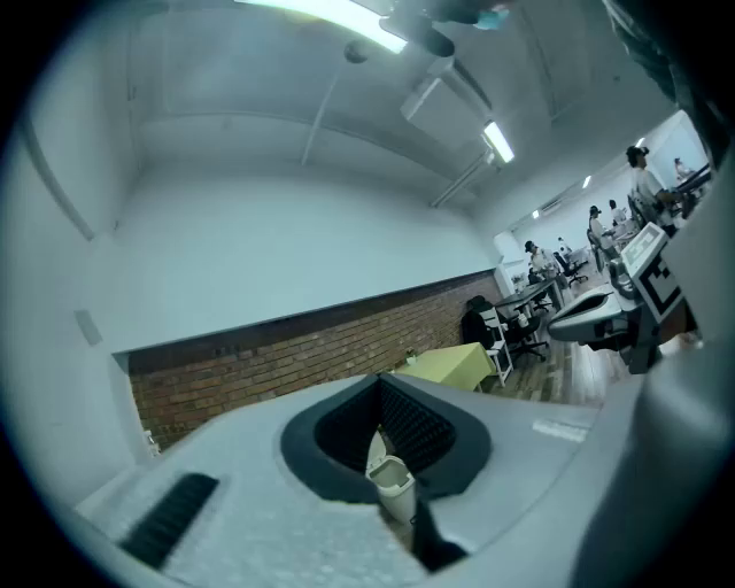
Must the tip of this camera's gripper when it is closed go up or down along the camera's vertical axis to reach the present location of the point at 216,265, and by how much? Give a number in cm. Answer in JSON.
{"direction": "up", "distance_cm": 21.5}

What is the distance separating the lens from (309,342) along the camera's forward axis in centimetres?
119.4

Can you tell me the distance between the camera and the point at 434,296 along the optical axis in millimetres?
2121

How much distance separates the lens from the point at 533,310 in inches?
89.47

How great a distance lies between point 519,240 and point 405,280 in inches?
175.34

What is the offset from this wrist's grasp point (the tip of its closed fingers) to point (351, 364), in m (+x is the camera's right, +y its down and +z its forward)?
(-0.166, 0.529, 1.181)

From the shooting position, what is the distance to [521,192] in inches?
109.29

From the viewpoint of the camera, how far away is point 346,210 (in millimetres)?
1674

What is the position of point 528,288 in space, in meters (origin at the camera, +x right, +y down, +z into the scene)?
(3.180, -0.036, 2.811)

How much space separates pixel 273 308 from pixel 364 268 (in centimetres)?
81.8

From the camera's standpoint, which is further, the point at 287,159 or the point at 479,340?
the point at 479,340

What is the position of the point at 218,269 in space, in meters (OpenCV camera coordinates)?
(-0.990, -0.138, 0.900)

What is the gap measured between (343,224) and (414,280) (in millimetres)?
919

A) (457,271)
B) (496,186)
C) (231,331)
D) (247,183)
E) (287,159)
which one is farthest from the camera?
(496,186)

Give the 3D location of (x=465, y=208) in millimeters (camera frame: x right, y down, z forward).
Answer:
(2346, -2067, 3803)

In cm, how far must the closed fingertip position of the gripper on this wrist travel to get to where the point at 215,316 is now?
117.3

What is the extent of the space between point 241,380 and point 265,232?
105.2cm

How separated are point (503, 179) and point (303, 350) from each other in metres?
4.914

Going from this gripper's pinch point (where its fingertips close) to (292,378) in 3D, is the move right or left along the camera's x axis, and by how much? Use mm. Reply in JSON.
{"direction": "left", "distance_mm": 549}

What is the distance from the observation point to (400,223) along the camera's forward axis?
208.4 centimetres

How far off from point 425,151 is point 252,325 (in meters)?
3.072

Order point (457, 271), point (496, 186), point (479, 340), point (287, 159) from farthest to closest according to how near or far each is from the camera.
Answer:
point (496, 186), point (457, 271), point (479, 340), point (287, 159)

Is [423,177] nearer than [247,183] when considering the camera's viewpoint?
No

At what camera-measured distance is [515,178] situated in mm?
2782

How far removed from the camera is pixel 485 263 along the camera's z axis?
323.6 cm

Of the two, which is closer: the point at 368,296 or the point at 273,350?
the point at 273,350

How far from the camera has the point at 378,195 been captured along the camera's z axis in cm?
208.4
